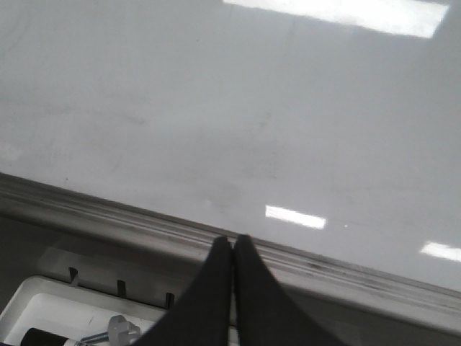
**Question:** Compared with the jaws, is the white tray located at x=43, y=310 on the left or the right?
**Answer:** Confirmed: left.

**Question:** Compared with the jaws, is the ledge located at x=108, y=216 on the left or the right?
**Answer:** Confirmed: left.

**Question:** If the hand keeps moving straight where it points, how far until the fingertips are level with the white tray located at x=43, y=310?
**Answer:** Looks like 13.4 centimetres.

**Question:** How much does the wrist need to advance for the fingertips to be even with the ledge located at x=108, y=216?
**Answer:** Something like 6.1 centimetres.

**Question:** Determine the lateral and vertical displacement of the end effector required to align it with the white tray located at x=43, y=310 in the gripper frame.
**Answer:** Shift 15.4 centimetres to the left and 14.1 centimetres down.

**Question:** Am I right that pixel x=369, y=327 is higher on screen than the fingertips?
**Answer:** No.

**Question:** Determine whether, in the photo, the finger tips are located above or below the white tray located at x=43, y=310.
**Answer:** In the photo, the finger tips are above the white tray located at x=43, y=310.

